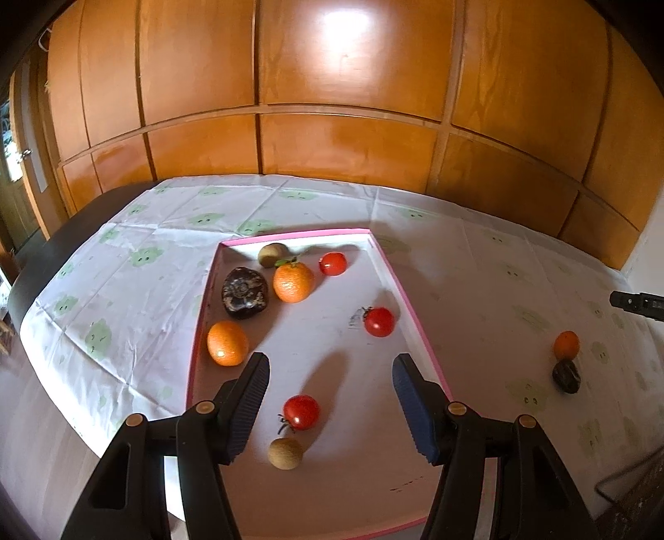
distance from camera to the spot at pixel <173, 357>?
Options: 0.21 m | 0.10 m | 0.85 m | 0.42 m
0.21 m
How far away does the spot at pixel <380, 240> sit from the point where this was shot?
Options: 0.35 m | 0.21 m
0.35 m
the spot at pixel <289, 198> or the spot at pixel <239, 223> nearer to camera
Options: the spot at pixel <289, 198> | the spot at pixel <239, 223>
the spot at pixel <239, 223>
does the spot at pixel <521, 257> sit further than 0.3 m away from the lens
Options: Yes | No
Yes
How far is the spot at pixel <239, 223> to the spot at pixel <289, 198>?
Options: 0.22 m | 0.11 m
0.11 m
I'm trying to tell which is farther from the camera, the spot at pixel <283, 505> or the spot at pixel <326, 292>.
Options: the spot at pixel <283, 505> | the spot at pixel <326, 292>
the spot at pixel <326, 292>
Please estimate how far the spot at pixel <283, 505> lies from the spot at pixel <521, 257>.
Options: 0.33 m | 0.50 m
0.50 m
